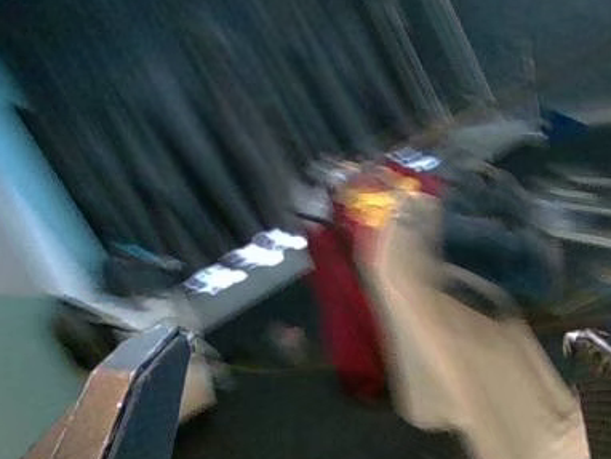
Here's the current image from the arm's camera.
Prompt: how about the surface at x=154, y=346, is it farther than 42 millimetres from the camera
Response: yes

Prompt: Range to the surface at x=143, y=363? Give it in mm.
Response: 90 millimetres

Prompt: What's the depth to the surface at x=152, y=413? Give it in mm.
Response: 85 millimetres

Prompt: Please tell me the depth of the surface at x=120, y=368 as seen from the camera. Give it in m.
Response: 0.090 metres

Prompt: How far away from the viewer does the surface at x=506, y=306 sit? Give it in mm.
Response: 1054 millimetres

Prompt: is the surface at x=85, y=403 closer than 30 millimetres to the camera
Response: no

